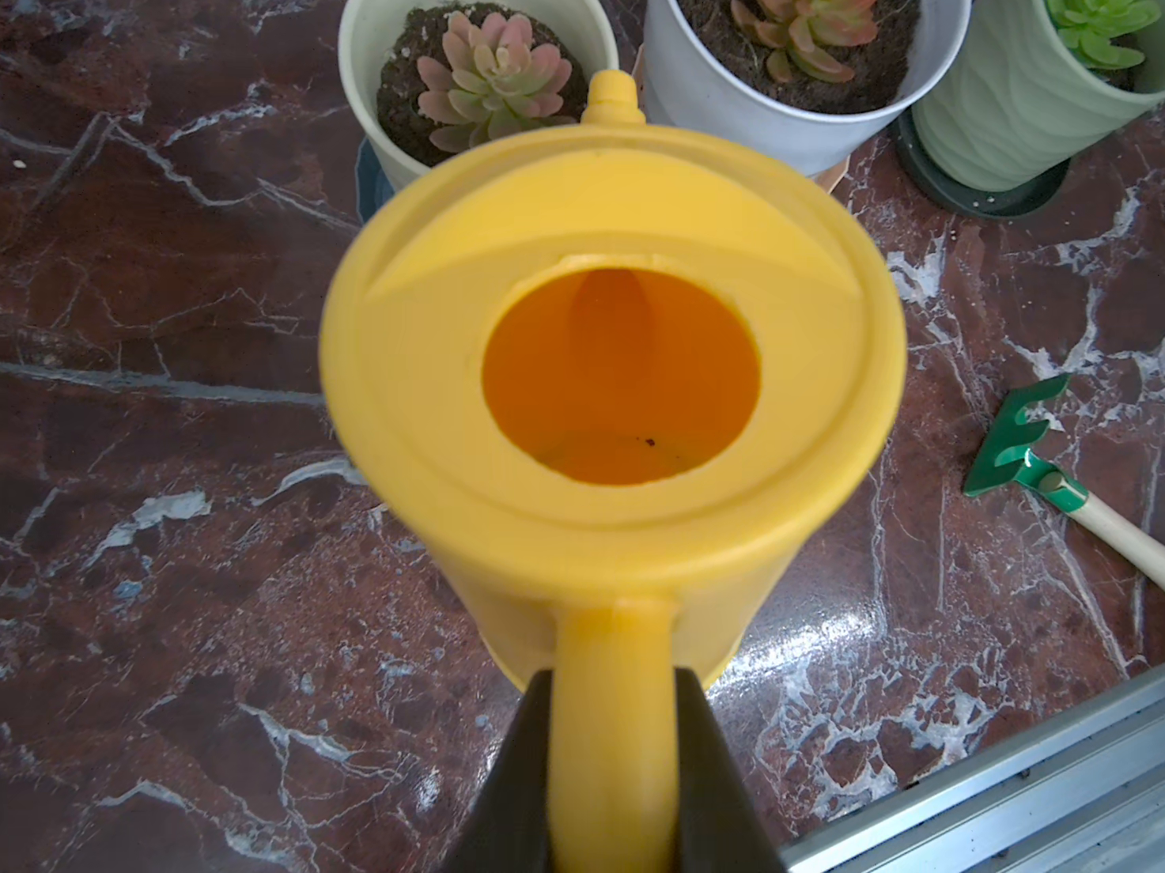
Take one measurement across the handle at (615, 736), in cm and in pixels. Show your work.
Physical size ≈ 1.5 cm
Edges: (550, 736), (676, 736)
Size in pixels = 676 - 550 = 126 px
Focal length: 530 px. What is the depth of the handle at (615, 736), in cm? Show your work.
Distance = focal length · physical size / size in pixels = 530 · 1.5 / 126 = 6.3 cm
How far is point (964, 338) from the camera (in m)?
0.334
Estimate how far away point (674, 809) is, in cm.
5.5
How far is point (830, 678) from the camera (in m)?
0.289
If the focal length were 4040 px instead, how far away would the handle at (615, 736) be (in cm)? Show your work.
Distance = focal length · physical size / size in pixels = 4040 · 1.5 / 126 = 48.1 cm
